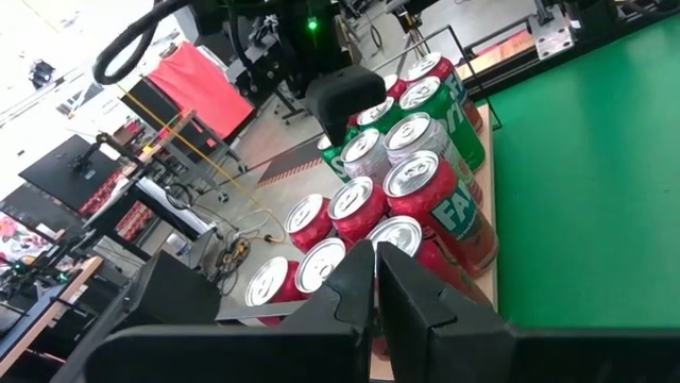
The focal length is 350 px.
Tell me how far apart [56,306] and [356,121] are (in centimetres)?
252.0

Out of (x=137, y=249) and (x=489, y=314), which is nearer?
(x=489, y=314)

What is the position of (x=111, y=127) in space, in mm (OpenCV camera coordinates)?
(-3246, -939, 4767)

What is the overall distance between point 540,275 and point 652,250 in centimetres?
9.1

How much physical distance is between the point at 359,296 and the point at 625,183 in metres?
0.40

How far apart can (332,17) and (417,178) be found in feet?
0.52

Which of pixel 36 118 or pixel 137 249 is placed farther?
pixel 36 118

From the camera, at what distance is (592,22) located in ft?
1.66

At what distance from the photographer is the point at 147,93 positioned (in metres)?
4.48

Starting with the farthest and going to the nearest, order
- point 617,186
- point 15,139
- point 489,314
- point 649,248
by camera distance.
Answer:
point 15,139 → point 617,186 → point 649,248 → point 489,314

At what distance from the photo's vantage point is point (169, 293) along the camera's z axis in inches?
85.73

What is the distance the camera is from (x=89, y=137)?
2.87 metres

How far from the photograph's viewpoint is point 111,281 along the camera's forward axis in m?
2.42

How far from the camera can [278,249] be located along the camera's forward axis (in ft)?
8.31

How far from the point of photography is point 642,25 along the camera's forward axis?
1.597 feet

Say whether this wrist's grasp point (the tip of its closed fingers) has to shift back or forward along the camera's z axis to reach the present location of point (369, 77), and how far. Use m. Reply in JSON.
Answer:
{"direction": "forward", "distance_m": 0.165}

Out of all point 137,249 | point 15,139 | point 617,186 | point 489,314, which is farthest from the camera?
point 15,139

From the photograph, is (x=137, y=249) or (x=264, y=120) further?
(x=264, y=120)

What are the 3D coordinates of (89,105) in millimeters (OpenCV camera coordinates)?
(-3443, -1201, 4625)

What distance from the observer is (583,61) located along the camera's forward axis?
51.5 cm

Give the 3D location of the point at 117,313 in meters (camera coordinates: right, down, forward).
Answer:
(-1.373, 0.725, 2.072)

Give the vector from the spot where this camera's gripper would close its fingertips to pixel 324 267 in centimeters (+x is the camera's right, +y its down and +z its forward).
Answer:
(-2.5, 4.2, 17.6)

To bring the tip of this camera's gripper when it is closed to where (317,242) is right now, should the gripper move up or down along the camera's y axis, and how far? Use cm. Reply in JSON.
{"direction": "down", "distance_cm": 3.1}

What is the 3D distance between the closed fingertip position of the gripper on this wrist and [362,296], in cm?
4.2

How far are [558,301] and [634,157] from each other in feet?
0.60

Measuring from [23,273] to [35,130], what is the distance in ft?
9.40

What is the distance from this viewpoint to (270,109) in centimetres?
550.7
